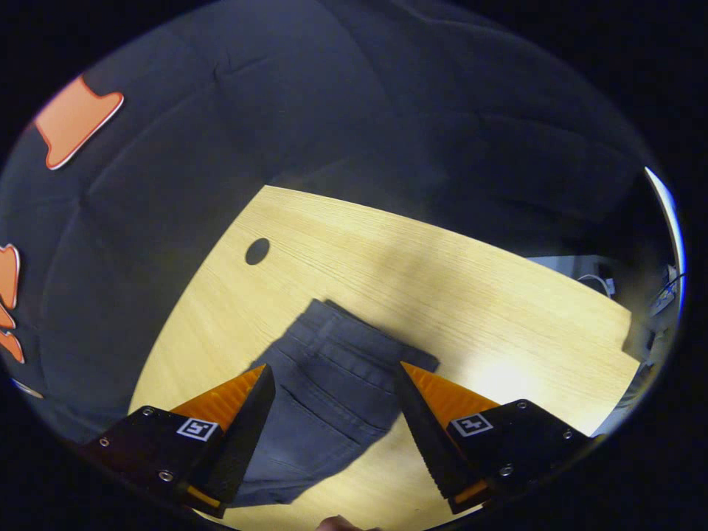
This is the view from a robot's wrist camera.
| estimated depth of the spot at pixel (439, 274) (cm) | 25.0 |
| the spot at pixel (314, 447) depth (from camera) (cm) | 17.5 |
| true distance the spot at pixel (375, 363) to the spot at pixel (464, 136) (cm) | 71.2 |
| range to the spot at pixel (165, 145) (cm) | 25.0 |
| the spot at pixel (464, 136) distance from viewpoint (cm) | 54.8 |
